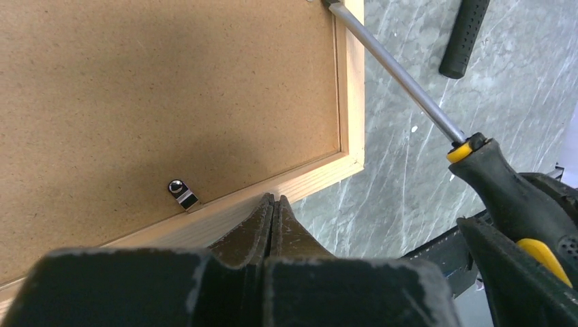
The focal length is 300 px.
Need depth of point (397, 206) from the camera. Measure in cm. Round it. 27 centimeters
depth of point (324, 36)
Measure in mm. 157 millimeters
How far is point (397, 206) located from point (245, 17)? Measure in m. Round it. 0.21 meters
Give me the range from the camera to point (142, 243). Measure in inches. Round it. 5 inches
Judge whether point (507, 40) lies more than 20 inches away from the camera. No
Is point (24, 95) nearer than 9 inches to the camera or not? Yes
